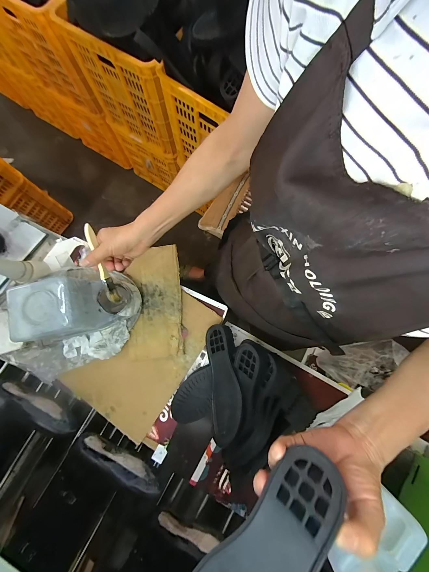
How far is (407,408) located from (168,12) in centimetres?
106.6

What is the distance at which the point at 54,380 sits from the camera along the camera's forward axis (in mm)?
488

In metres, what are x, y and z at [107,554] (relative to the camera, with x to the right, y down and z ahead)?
(-0.220, 0.550, 0.453)

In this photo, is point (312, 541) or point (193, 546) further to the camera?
point (193, 546)

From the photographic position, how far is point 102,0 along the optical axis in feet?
2.177

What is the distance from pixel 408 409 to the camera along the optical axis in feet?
0.853

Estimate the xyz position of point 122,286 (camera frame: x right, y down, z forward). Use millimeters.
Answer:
(-193, 0, 464)

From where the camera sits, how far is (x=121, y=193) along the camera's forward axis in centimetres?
148.9

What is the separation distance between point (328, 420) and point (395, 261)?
0.455m

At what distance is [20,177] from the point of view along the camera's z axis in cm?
104.8

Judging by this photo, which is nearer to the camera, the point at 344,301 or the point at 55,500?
the point at 344,301

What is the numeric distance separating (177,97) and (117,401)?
2.851 feet

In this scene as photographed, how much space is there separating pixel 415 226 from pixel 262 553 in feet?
0.945

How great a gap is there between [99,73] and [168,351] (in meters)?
1.041

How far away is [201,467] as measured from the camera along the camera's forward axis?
46.8 centimetres

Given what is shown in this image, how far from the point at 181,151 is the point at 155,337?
0.829 metres

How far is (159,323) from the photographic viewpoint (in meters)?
0.499

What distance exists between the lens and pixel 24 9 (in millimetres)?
748

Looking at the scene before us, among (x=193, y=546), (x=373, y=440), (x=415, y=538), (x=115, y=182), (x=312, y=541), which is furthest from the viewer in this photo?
(x=115, y=182)

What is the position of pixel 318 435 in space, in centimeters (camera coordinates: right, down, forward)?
(12.4, 17.7, 26.2)

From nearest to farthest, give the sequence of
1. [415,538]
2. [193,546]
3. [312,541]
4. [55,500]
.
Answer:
1. [312,541]
2. [415,538]
3. [193,546]
4. [55,500]

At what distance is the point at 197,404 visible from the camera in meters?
0.466

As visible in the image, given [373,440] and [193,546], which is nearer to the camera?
[373,440]
